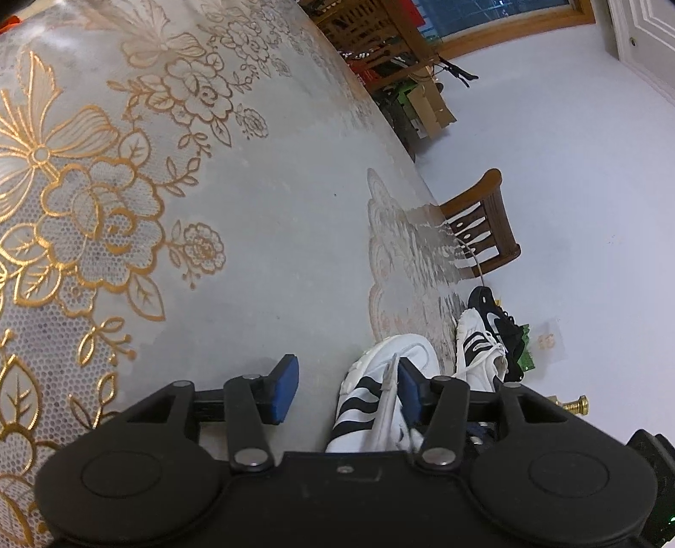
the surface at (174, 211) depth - 132 millimetres
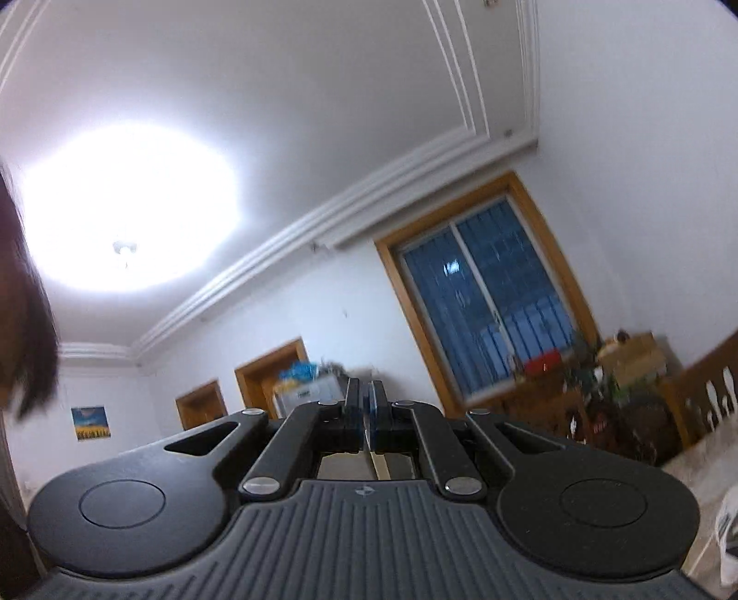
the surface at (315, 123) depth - 1780 millimetres
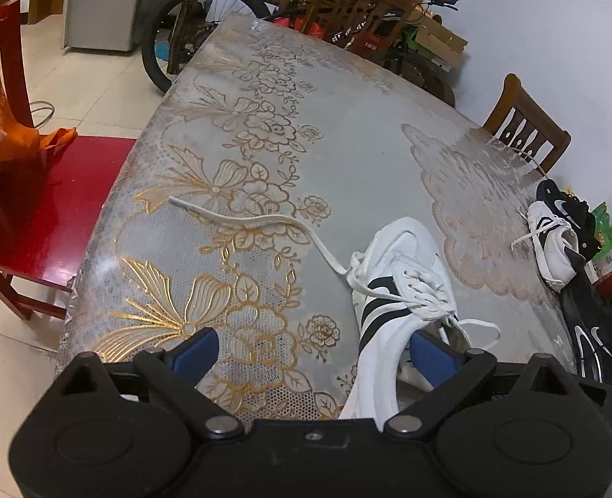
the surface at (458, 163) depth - 488 millimetres
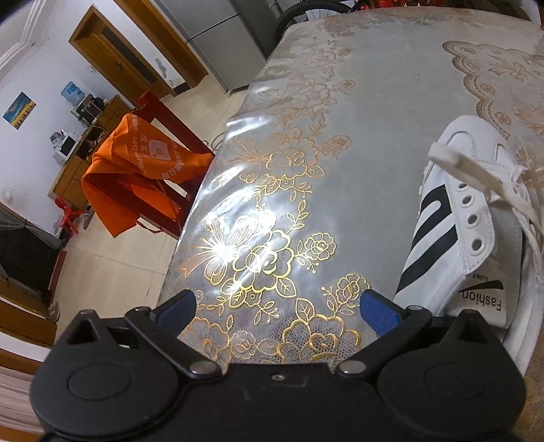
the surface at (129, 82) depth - 2751 millimetres
